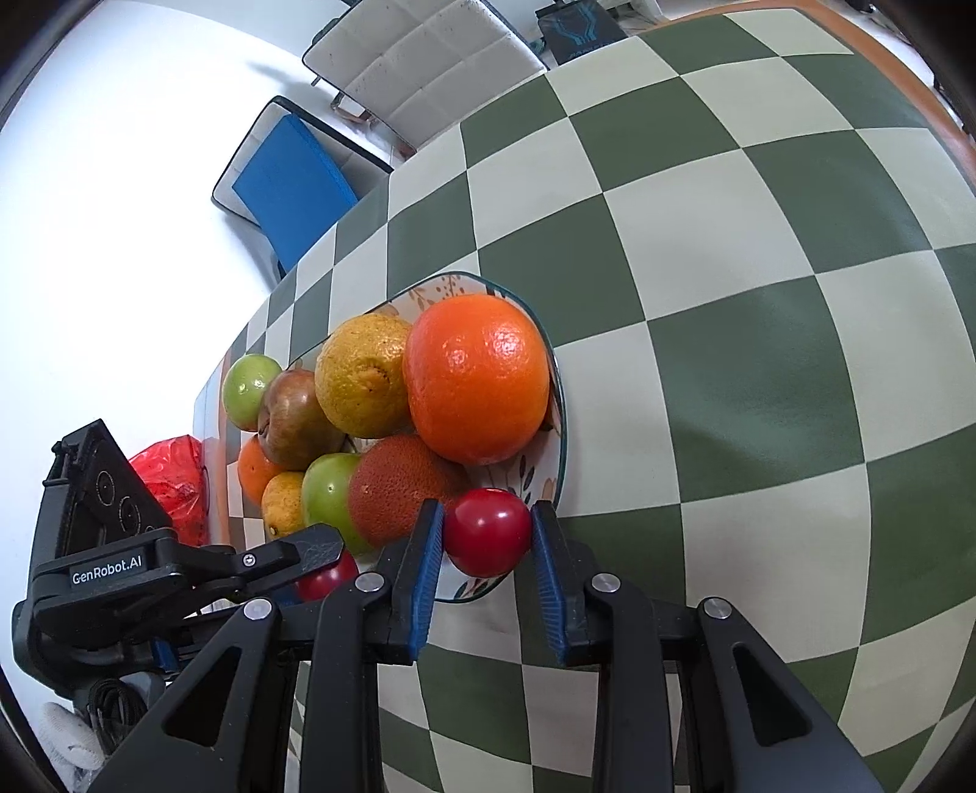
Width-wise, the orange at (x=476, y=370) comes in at 4.9 centimeters.
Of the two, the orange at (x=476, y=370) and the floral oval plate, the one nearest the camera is the orange.
